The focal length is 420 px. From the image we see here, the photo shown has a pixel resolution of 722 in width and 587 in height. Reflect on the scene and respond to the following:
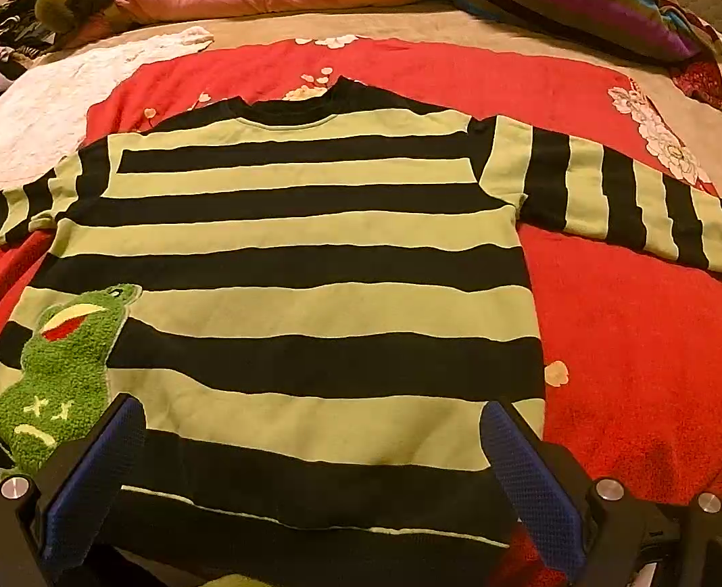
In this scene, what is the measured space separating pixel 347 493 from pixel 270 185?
0.920ft

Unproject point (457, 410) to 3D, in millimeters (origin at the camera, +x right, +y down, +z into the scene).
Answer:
(57, 68, 232)

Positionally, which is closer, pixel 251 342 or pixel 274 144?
pixel 251 342

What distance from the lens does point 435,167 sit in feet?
1.246

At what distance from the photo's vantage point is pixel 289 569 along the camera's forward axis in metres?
0.195

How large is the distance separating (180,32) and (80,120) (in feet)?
1.346

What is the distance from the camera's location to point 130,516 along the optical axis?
7.78 inches

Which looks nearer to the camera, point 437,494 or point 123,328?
point 437,494

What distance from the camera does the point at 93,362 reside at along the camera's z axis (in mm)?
245

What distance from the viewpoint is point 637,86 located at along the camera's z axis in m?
0.526

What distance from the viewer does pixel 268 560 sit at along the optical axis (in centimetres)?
19.6

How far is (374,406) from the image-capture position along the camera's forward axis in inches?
9.27

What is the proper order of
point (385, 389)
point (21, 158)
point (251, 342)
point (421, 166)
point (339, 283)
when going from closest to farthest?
point (385, 389)
point (251, 342)
point (339, 283)
point (421, 166)
point (21, 158)

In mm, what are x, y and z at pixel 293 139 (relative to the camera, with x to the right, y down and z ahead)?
(-70, -167, 423)

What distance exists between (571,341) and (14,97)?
3.954ft

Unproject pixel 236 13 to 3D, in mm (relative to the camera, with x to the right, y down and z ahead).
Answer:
(-271, -653, 770)

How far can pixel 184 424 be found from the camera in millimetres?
223

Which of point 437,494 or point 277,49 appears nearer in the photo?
point 437,494

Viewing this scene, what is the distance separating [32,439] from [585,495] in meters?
0.293

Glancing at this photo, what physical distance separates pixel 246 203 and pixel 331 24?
57.3cm

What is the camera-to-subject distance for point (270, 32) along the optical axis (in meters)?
0.697

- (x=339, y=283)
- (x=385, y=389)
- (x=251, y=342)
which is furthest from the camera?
(x=339, y=283)

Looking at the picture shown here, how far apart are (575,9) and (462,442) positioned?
813 millimetres
